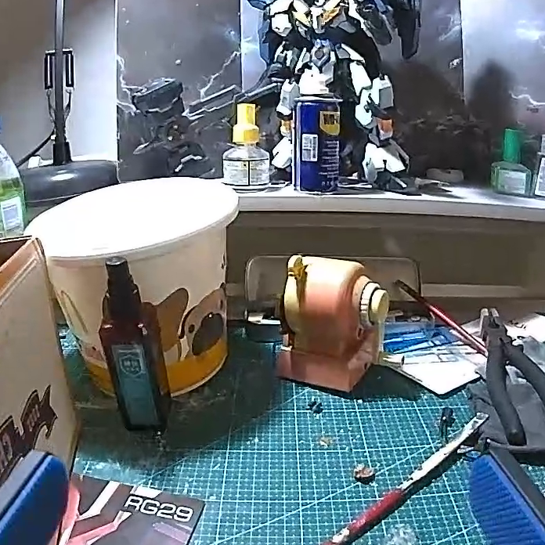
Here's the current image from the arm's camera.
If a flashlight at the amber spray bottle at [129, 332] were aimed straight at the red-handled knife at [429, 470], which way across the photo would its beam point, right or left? right
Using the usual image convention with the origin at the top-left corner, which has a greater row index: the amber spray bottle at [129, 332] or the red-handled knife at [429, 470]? the red-handled knife
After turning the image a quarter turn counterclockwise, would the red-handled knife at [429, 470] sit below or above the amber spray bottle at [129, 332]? above
